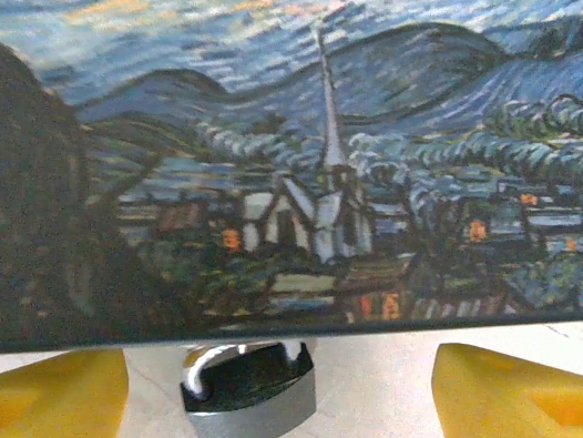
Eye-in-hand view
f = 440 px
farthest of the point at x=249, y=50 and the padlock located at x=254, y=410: padlock located at x=254, y=410
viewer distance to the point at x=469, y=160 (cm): 6.5
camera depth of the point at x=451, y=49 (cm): 6.6
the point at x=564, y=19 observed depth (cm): 7.0
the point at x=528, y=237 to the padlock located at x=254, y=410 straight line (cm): 6.9
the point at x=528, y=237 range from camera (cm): 6.5
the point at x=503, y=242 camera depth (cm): 6.4
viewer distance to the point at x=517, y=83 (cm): 6.8
